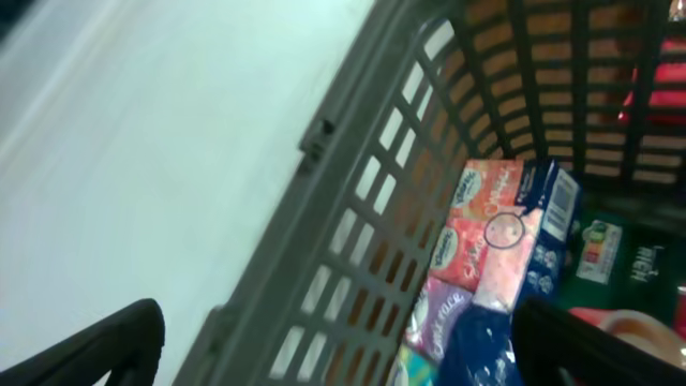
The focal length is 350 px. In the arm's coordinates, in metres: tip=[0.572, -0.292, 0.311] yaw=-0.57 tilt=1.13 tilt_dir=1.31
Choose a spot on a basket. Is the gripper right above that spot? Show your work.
Basket: pixel (482, 78)
Spot straight below the gripper: (494, 376)
Offset right in the image ≈ 0.050 m (measured parallel to the ground, though from here the point appears left of the landing spot)
Offset up in the image ≈ 0.197 m
Image right, in the arm's axes = (cos(yaw), sin(yaw)) = (cos(-0.57), sin(-0.57)) = (0.842, -0.540)
Image up, in the arm's axes = (-sin(yaw), cos(yaw)) = (0.540, 0.842)
Move = offset right × image right + offset up × image up = 0.050 × (0.842, -0.540) + 0.197 × (0.540, 0.842) = (0.148, 0.139) m
Goal = tip + move = (0.572, -0.292) + (0.148, 0.139) = (0.720, -0.153) m
Length of the move = √(0.148² + 0.139²) = 0.203 m
Lined up (within 0.02 m)? 0.203 ≥ 0.02, so no
